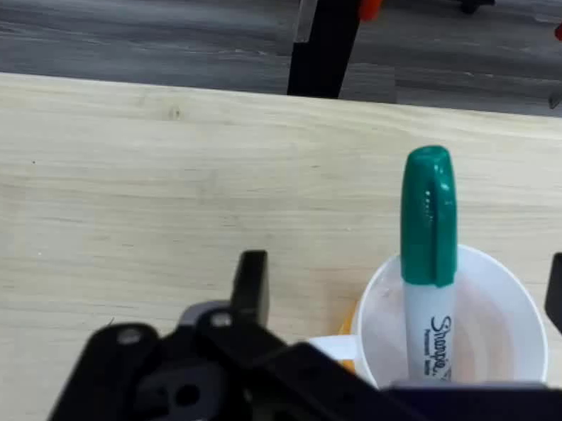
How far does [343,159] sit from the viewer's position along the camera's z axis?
31.0 centimetres

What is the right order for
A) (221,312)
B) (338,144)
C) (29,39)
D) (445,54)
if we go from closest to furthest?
(221,312) → (338,144) → (29,39) → (445,54)

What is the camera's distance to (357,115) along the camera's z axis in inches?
12.71

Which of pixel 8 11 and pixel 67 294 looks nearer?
pixel 67 294

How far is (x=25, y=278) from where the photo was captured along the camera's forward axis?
0.268m

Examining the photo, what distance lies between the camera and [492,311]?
20.2 centimetres

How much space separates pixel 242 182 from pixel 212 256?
4.7 cm

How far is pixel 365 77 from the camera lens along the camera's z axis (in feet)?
4.709

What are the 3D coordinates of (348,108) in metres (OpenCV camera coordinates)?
(0.043, -0.064, 0.324)

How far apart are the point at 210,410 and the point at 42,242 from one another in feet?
0.636

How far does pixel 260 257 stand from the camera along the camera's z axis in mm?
148

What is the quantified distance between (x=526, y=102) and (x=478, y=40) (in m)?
0.239

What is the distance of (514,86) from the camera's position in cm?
146.1

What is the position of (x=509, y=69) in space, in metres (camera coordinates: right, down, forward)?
(0.664, -0.413, 1.485)

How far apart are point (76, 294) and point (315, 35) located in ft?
1.479

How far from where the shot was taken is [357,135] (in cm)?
31.7

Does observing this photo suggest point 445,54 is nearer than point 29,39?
No

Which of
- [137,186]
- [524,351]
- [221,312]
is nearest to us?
[221,312]

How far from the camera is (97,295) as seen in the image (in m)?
0.267

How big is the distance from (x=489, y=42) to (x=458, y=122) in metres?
1.365

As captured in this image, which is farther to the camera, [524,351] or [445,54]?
[445,54]

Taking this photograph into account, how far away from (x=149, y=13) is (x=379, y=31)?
645 millimetres

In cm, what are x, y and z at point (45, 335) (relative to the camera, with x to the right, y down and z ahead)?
(-11.3, 6.0, 25.8)
